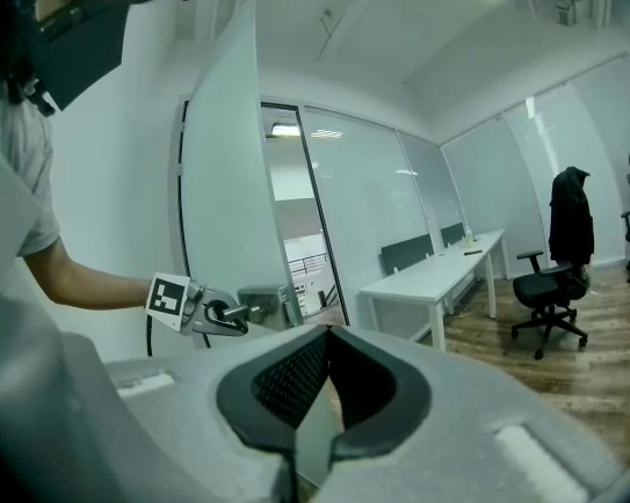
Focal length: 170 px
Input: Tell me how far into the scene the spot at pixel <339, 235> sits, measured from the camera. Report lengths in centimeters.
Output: 122.5cm
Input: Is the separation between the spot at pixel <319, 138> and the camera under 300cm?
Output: yes
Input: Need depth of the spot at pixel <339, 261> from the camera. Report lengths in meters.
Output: 1.206m
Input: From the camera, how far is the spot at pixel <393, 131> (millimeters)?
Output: 1645mm
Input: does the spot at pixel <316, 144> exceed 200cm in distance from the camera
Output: no
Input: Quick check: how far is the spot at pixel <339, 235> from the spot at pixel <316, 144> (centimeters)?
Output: 74.6cm
